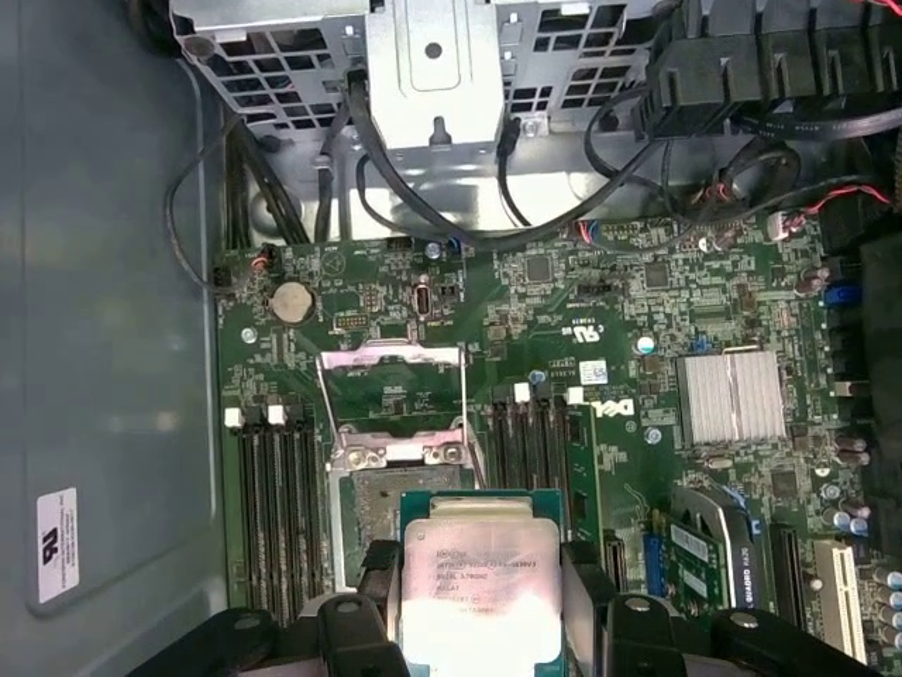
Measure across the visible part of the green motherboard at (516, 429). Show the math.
True span ≈ 29.9 cm
Edges: (223, 442), (836, 416)
Apparent span = √((836 - 223)² + (442 - 416)²) = 614 px
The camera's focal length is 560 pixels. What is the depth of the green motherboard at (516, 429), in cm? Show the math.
Distance from the camera = focal length · true span / apparent span = 560 · 29.9 / 614 = 27.3 cm
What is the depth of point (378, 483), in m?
0.27
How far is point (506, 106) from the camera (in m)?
0.28
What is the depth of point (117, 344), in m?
0.20
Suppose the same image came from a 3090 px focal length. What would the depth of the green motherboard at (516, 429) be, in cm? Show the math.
Distance from the camera = focal length · true span / apparent span = 3090 · 29.9 / 614 = 150.5 cm
